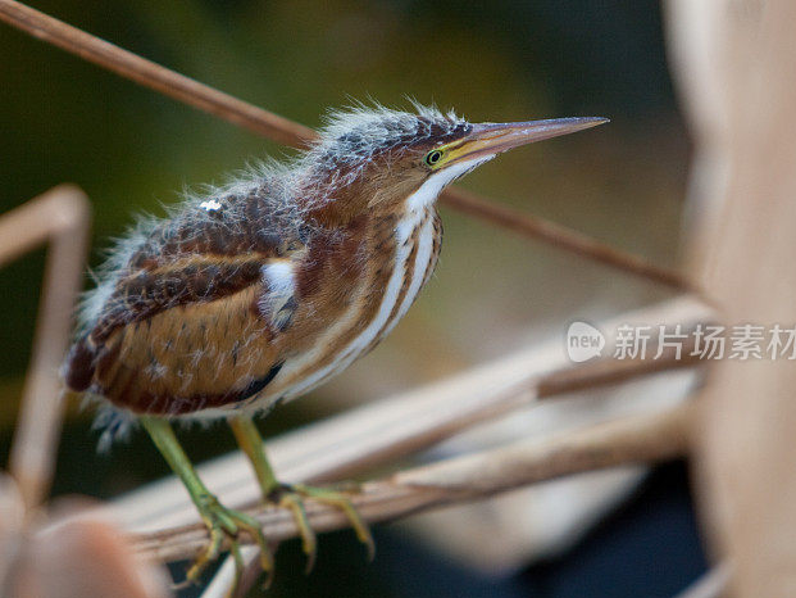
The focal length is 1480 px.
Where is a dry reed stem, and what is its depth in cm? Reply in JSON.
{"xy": [408, 421], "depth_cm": 53.5}
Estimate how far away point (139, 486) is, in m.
0.49
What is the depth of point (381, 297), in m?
0.38
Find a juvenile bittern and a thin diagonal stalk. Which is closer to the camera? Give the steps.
Juvenile bittern: at (280, 289), depth ≈ 37.2 cm
Thin diagonal stalk: at (464, 478), depth ≈ 46.7 cm
Depths: 37.2 < 46.7
Answer: juvenile bittern
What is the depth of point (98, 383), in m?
0.40
